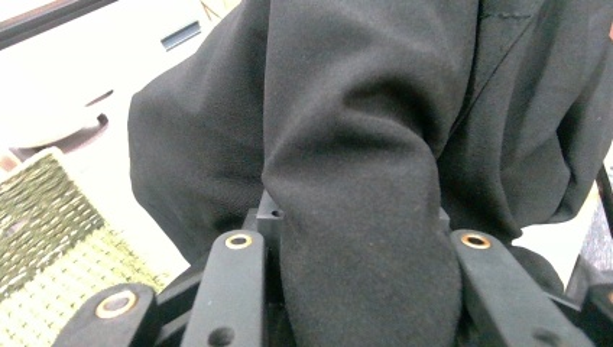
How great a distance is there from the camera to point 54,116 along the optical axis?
4.089 ft

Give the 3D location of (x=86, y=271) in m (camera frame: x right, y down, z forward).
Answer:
(-0.259, 0.114, 0.364)

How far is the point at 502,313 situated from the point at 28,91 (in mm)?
1566

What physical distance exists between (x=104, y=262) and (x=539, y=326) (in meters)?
0.430

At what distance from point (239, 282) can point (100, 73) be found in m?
1.573

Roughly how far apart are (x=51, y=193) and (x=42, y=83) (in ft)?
3.740

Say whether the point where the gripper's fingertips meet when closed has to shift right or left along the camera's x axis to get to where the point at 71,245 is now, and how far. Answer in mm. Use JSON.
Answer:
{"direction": "left", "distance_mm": 305}

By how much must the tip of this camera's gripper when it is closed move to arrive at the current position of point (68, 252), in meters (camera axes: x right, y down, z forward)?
(-0.305, 0.090, 0.272)

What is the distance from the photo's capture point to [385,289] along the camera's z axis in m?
0.061

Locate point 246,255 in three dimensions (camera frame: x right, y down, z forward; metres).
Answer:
(-0.014, 0.019, 0.073)

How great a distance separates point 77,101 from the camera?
128.9cm

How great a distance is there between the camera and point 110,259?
0.370 m

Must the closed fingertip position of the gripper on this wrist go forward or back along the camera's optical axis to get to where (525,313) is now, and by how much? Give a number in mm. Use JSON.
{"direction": "back", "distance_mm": 60}

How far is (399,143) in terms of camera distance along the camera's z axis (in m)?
0.072

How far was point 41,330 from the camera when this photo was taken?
1.064ft

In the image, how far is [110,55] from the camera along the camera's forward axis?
1305 millimetres

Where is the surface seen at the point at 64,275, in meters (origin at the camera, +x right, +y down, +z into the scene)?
(-0.285, 0.119, 0.365)

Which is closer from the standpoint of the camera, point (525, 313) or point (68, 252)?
point (525, 313)

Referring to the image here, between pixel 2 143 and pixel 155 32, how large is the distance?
731 millimetres

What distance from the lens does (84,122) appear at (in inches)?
65.77

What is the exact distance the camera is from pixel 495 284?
60 mm

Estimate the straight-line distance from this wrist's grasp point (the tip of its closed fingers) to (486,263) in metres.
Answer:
0.056

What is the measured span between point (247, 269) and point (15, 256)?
0.432m
